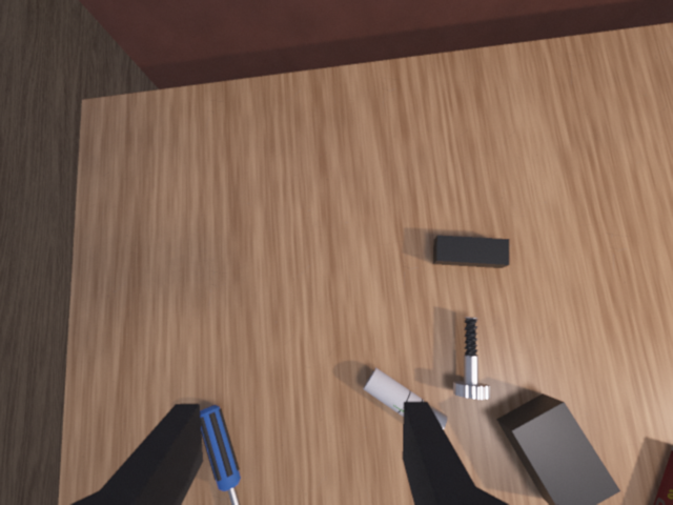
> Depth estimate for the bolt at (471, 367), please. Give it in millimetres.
307
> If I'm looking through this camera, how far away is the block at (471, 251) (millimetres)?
325
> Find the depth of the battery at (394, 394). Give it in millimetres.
308
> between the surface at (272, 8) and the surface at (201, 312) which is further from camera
surface at (272, 8)
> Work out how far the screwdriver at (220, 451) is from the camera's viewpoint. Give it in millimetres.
313
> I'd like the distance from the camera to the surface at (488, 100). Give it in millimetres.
371
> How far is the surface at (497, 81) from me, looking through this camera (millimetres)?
374
